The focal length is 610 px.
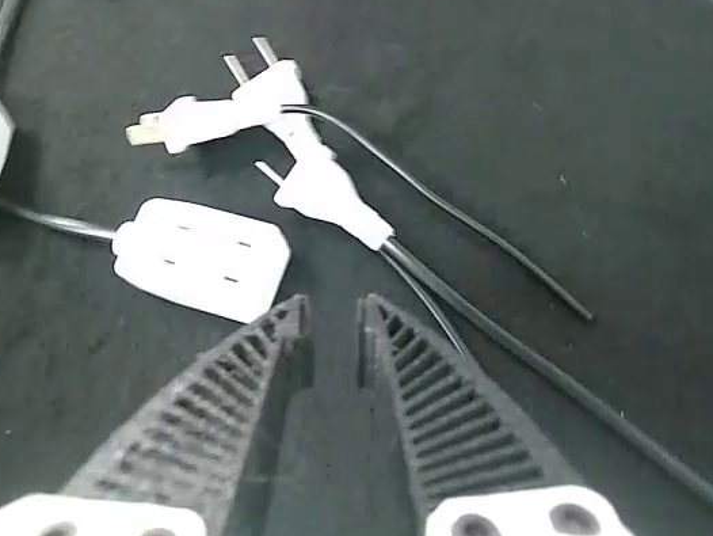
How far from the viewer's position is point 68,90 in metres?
0.240

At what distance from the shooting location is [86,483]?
8.6 centimetres

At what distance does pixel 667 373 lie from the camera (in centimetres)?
19.5

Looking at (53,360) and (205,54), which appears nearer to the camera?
(53,360)

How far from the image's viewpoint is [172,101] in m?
0.236

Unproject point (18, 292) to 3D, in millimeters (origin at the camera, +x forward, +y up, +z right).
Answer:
(216, -8, -117)

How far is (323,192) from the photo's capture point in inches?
8.18

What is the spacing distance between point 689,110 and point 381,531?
18.1 cm

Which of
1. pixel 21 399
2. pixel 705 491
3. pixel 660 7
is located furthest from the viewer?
pixel 660 7

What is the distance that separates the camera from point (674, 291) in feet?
0.667

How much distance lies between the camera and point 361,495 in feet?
0.623

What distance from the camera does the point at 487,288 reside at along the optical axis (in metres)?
0.207

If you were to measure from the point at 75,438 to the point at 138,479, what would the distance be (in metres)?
0.130

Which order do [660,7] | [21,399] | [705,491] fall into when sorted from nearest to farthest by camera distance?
[705,491] < [21,399] < [660,7]

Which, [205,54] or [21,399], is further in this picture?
[205,54]

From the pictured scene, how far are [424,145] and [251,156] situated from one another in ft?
0.211

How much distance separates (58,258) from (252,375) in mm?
143

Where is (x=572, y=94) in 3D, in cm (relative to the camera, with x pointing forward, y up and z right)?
(22.7, 6.5, 8.1)

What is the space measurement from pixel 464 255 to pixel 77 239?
13.6 cm

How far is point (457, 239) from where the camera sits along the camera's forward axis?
0.212 m

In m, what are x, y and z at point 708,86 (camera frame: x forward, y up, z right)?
(0.225, 0.067, 0.130)

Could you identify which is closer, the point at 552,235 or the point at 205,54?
the point at 552,235
